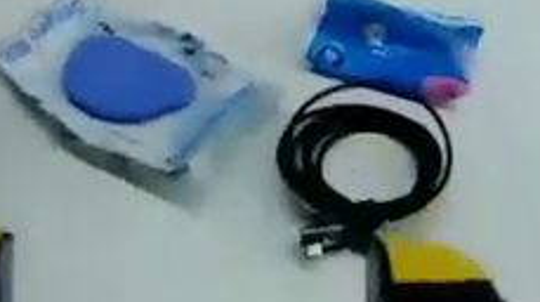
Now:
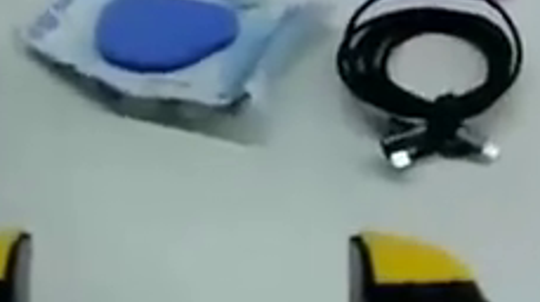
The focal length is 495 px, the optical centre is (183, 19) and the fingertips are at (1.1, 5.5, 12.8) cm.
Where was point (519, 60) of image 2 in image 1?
[447, 176]
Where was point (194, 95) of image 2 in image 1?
[142, 155]
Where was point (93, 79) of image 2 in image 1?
[53, 117]
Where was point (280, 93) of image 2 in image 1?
[222, 164]
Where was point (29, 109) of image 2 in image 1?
out of view
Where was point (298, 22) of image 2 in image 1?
[251, 99]
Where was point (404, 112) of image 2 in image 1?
[327, 208]
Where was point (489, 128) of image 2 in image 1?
[403, 235]
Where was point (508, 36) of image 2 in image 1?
[441, 151]
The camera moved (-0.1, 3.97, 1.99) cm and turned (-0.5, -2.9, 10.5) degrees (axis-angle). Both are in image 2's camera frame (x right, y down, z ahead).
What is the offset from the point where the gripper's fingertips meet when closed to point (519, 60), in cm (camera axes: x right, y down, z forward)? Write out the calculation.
In image 1: (447, 176)
Lens distortion: too large to triangulate
Depth by eye ≈ 22.1 cm
Right of the camera ≈ 18.1 cm
Down from the camera ≈ 2.2 cm
Offset = (right, down, depth) - fingertips = (18.1, 2.2, 22.1) - (1.1, 5.5, 12.8) = (17.0, -3.3, 9.3) cm
Would closing now pinch that exact spot? no
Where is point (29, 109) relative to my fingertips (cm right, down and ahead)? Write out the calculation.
In image 1: out of view, so can't triangulate
Depth by eye ≈ 32.3 cm
Right of the camera ≈ -10.5 cm
Down from the camera ≈ 6.1 cm
Offset = (right, down, depth) - fingertips = (-10.5, 6.1, 32.3) - (1.1, 5.5, 12.8) = (-11.6, 0.6, 19.5) cm
Would closing now pinch that exact spot? no
